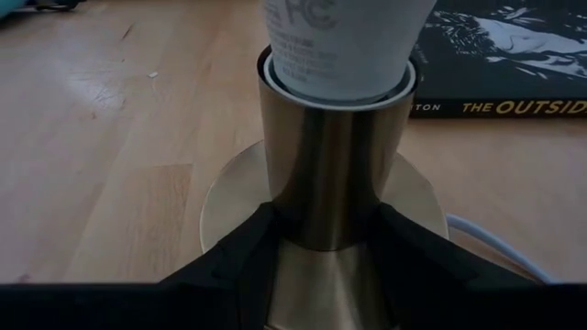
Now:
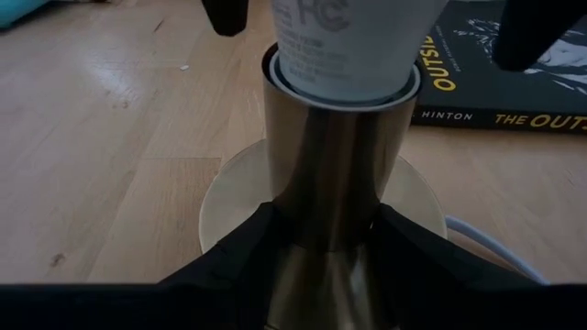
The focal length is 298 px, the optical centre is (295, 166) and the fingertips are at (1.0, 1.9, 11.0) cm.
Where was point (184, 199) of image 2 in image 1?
[156, 209]
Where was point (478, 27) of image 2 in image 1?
[444, 19]
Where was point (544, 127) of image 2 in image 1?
[510, 113]
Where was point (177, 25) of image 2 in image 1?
[144, 31]
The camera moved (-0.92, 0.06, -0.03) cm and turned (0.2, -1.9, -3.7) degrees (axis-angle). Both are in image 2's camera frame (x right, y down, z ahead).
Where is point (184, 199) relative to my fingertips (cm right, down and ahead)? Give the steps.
Match in image 1: (156, 209)
Lens distortion: small
With the camera's turn undone = (156, 209) rotated by (-0.2, 1.9, 3.7) degrees = (165, 201)
Parallax in x = 165 − 184 = -19 px
Pixels from centre = 165 − 295 = -130 px
Depth = (focal length × move right − pixels from centre × move ahead) ÷ parallax = (298 × (-0.92) − (-130) × (-0.03)) ÷ (-19) = (-274.16 − 3.9) ÷ (-19) = -278.06 ÷ (-19) = 14.6 cm
Right of the camera = (x − centre x) × depth ÷ focal length = (184 − 295) × 14.6 ÷ 298 = -5.4 cm
Down from the camera = (y − centre y) × depth ÷ focal length = (199 − 166) × 14.6 ÷ 298 = 1.6 cm
From the fingertips = (right, down, depth) − fingertips = (-5.4, 1.6, 14.6) − (1.0, 1.9, 11.0) = (-6.4, -0.3, 3.6) cm
Would closing now pinch that exact spot? no
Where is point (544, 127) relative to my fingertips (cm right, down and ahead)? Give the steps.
Match in image 1: (510, 113)
Lens distortion: small
With the camera's turn undone = (510, 113) rotated by (-0.2, 1.9, 3.7) degrees = (528, 127)
Parallax in x = 528 − 544 = -16 px
Pixels from centre = 528 − 295 = 233 px
Depth = (focal length × move right − pixels from centre × move ahead) ÷ parallax = (298 × (-0.92) − 233 × (-0.03)) ÷ (-16) = (-274.16 − (-6.99)) ÷ (-16) = -267.17 ÷ (-16) = 16.7 cm
Right of the camera = (x − centre x) × depth ÷ focal length = (544 − 295) × 16.7 ÷ 298 = 14.0 cm
Down from the camera = (y − centre y) × depth ÷ focal length = (127 − 166) × 16.7 ÷ 298 = -2.2 cm
From the fingertips = (right, down, depth) − fingertips = (14.0, -2.2, 16.7) − (1.0, 1.9, 11.0) = (13.0, -4.1, 5.7) cm
Would closing now pinch that exact spot? no
